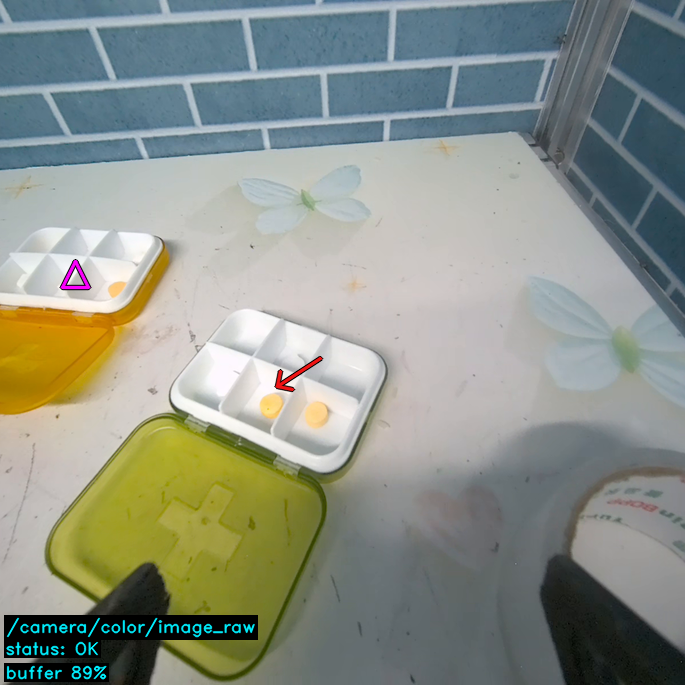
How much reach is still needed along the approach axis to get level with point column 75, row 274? about 0.165 m
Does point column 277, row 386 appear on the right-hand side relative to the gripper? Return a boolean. false
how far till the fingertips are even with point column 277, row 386 about 0.101 m
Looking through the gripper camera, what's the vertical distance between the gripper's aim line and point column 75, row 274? up by 0.024 m
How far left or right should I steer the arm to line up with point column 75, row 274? left by 0.164 m
